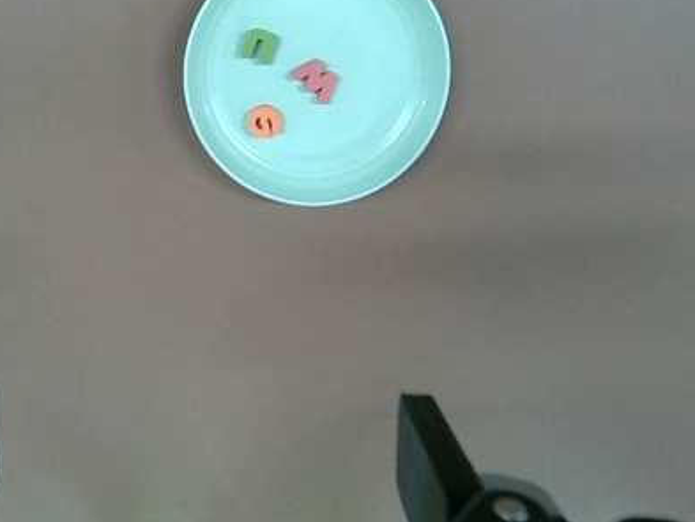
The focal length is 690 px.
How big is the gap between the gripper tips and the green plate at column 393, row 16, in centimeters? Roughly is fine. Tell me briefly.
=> I estimate 40 cm.
